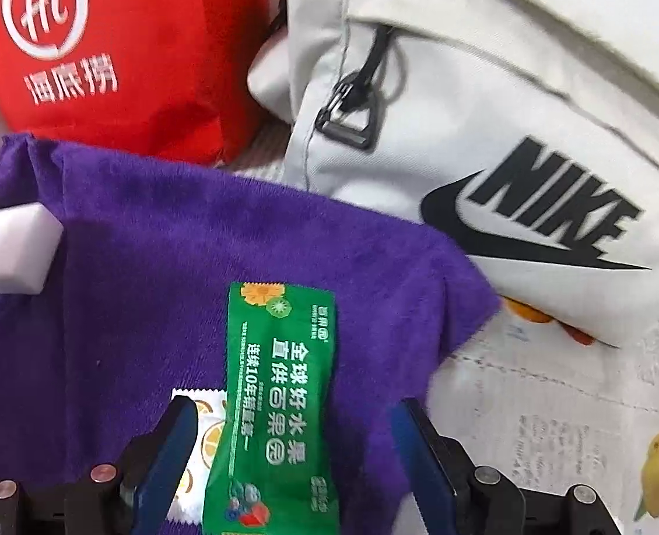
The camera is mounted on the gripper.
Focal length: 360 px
**Can you tell how far the spot at [115, 98] is from the camera, in centimeters? Format: JSON**
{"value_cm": 19.0}

**Does the spot at [226, 252] appear closer to the camera than the spot at [279, 442] in this picture? Format: JSON**
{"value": false}

**Estimate the distance from the camera to the spot at [343, 186]. [centimeters] Format: JSON**
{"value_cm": 19.2}

**What's the range from the camera to the spot at [479, 477], in centimeters? Format: JSON**
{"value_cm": 6.9}

**Is the spot at [579, 341] located more distant from the camera compared to the spot at [489, 407]? Format: JSON**
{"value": true}

